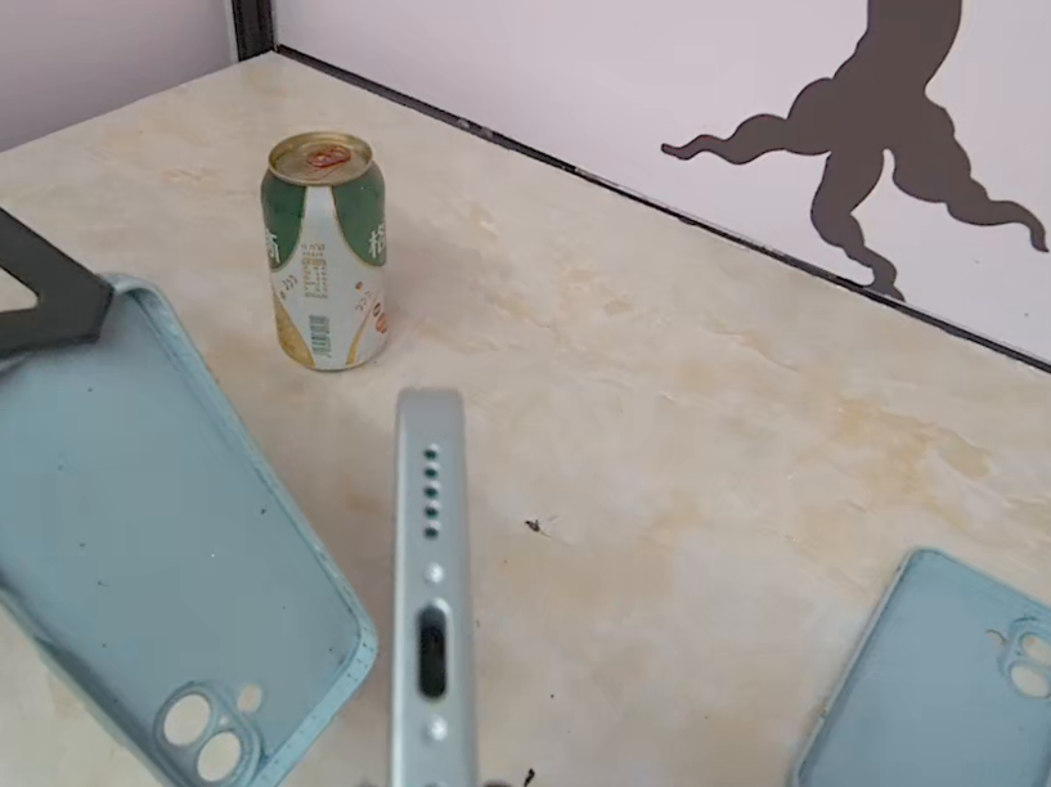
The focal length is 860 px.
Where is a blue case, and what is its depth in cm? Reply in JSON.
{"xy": [919, 785], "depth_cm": 32.5}
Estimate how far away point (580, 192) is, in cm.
66.1
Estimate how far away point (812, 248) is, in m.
0.617
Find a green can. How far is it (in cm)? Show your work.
Pixel: (327, 179)
Edges: (266, 253), (386, 248)
Apparent span = √((386 - 266)² + (253 - 248)²) = 120 px
True span ≈ 6.2 cm
Depth = focal length · true span / apparent span = 860 · 6.2 / 120 = 44.4 cm
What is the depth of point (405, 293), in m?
0.559
